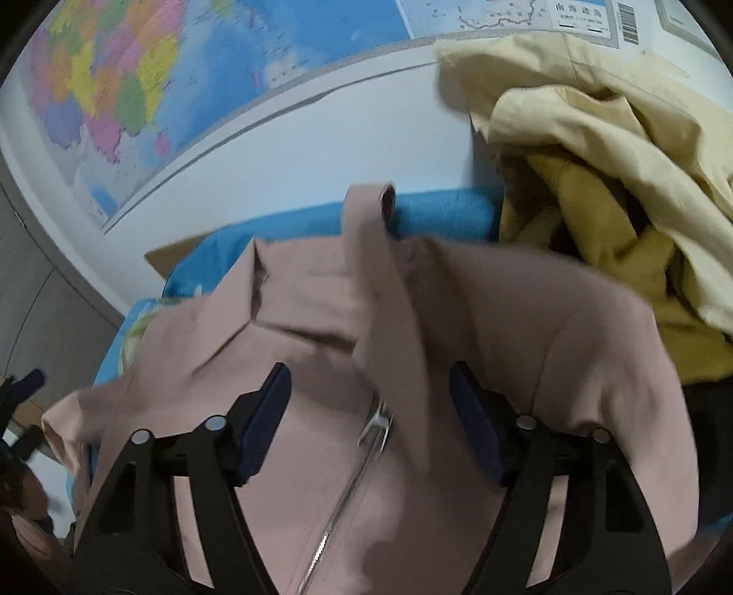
Give an estimate of the distance between pixel [354, 457] and pixel [260, 97]. Use cm. A rough figure will do. Tell me briefly. -> Approximately 25 cm.
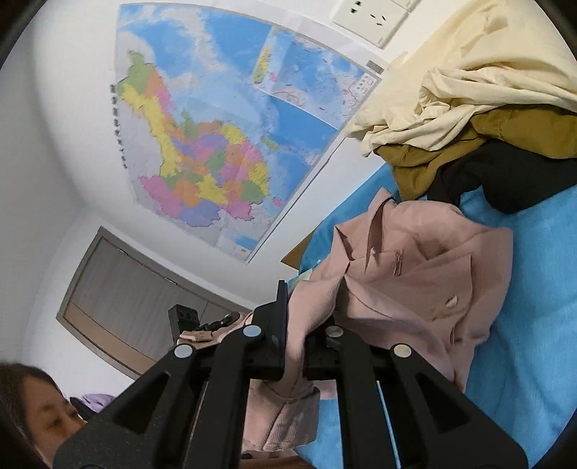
Give an estimate of the distance between pixel [252, 208] and pixel [188, 204]. Use cm. A rough figure will do. Tell me briefly. -> Approximately 28 cm.
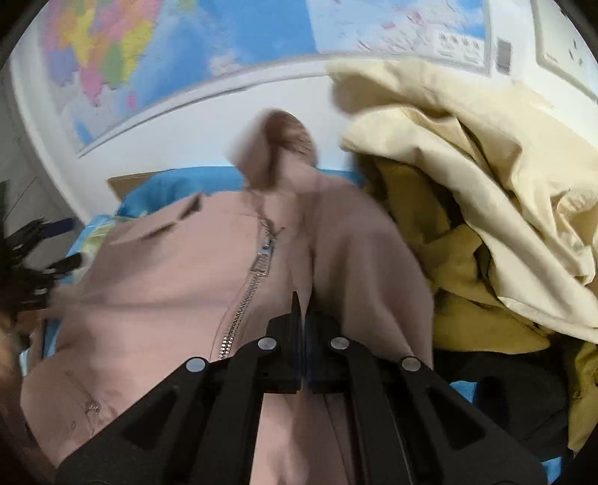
Give an estimate of the distance between pixel [134, 279] and pixel [127, 126]. Use cm. A rough figure will do. Tell me briefly. -> Approximately 30 cm.
